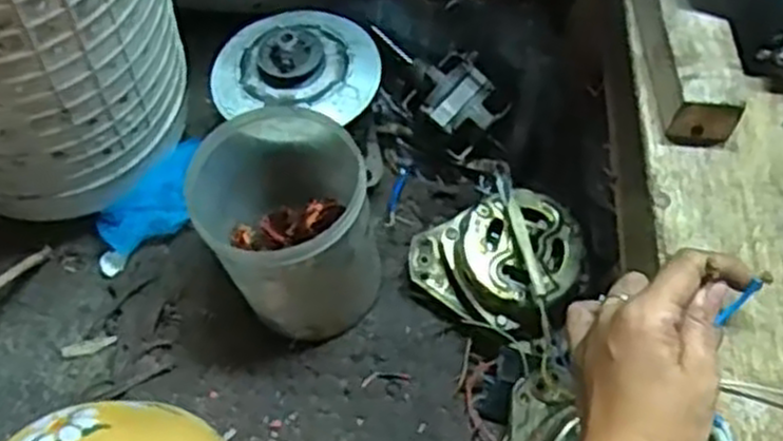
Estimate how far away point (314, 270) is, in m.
0.627
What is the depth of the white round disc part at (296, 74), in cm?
73.8
